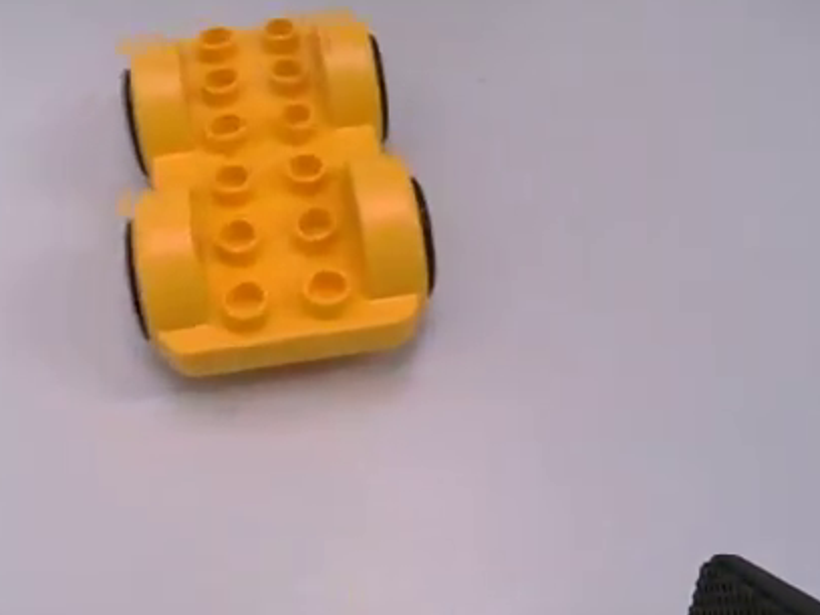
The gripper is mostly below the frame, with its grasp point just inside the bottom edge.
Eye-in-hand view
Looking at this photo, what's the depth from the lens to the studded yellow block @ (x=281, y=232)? 16.6 cm
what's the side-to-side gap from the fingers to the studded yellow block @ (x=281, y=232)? left: 0.6 cm
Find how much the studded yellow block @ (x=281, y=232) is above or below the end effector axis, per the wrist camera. up: 1.6 cm
